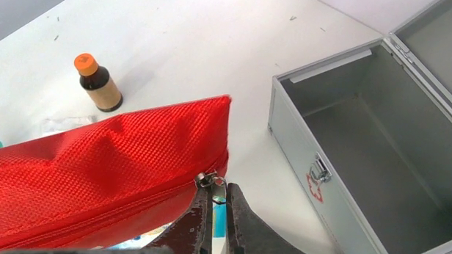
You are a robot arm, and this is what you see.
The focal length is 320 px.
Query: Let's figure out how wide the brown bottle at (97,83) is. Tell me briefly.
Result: The brown bottle at (97,83): about 1.6 inches.
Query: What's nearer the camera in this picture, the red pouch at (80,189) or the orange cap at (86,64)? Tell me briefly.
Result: The red pouch, by the look of it.
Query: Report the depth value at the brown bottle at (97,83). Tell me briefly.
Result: The brown bottle at (97,83) sits about 18.1 inches away.
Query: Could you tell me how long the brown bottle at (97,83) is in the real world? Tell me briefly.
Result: That's around 3.8 inches.
